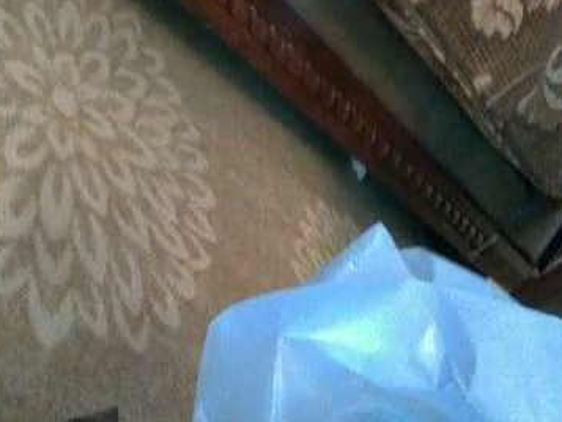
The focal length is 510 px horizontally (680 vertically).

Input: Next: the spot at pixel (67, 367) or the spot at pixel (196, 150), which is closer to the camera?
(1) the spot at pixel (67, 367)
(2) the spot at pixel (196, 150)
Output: (1) the spot at pixel (67, 367)
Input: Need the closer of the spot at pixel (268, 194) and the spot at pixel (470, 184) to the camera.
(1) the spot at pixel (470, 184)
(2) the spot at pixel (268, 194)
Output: (2) the spot at pixel (268, 194)
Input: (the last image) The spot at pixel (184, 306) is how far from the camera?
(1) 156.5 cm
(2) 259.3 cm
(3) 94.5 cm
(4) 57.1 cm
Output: (4) 57.1 cm
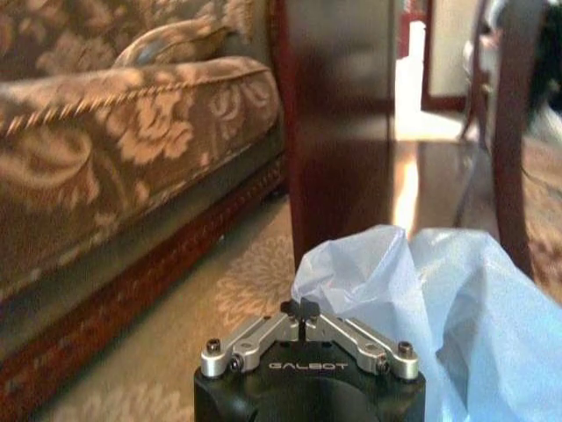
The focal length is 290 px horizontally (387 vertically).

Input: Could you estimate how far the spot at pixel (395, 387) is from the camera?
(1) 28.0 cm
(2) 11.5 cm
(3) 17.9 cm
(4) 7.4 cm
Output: (2) 11.5 cm
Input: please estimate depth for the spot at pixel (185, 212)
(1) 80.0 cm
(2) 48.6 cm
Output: (1) 80.0 cm
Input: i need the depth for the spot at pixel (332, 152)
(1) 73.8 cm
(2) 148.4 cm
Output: (1) 73.8 cm
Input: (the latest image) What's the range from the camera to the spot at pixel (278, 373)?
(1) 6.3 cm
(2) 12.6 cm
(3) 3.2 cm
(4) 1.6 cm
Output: (2) 12.6 cm
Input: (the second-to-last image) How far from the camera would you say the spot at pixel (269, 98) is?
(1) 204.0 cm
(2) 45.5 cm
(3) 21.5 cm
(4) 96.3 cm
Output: (4) 96.3 cm
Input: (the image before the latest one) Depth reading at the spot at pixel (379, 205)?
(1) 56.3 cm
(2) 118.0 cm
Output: (2) 118.0 cm
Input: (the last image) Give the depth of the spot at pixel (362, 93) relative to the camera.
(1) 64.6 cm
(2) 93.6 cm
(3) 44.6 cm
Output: (2) 93.6 cm
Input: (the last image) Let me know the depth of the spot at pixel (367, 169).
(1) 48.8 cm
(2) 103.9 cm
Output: (2) 103.9 cm
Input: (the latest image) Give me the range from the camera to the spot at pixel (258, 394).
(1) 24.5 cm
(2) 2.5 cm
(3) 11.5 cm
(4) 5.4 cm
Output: (3) 11.5 cm
